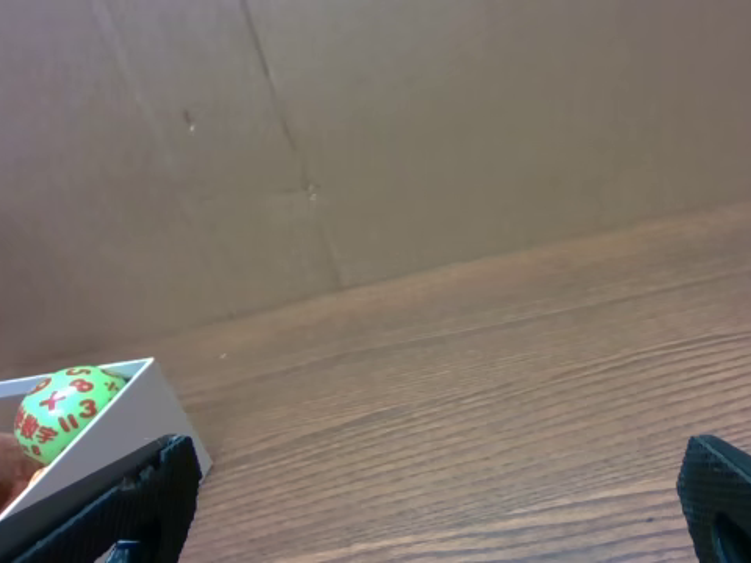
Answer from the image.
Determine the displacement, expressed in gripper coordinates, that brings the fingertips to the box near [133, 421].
19.6 centimetres to the left, 15.0 centimetres down, 18.8 centimetres forward
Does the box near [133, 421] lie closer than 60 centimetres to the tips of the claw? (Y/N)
Y
